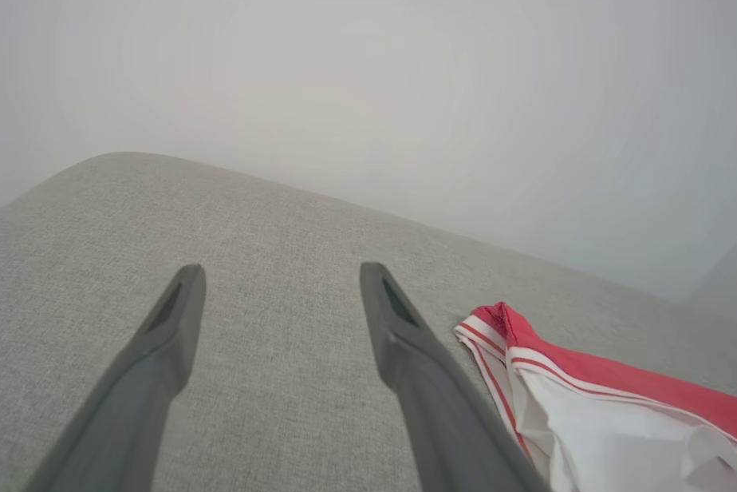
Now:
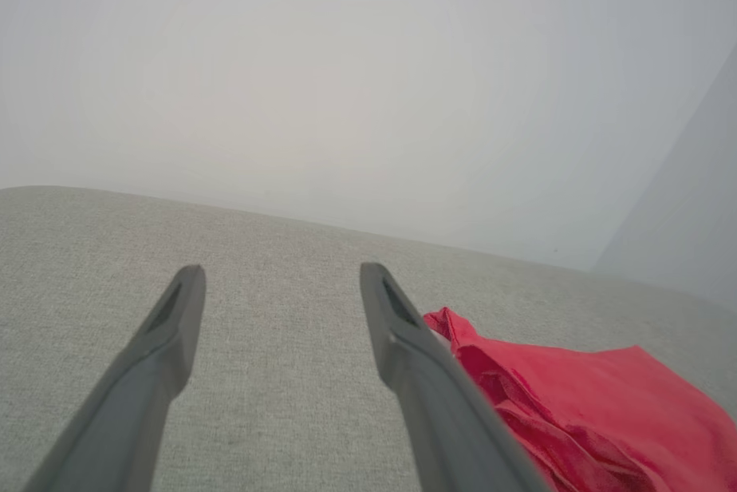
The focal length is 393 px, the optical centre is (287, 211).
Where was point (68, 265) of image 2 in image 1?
[185, 226]
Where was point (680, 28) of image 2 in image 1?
out of view
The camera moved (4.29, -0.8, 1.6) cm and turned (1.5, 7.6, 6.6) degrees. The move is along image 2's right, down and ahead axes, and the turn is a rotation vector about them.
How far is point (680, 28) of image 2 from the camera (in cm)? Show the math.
Match in image 1: out of view, so can't triangulate
Depth by eye ≈ 53.9 cm
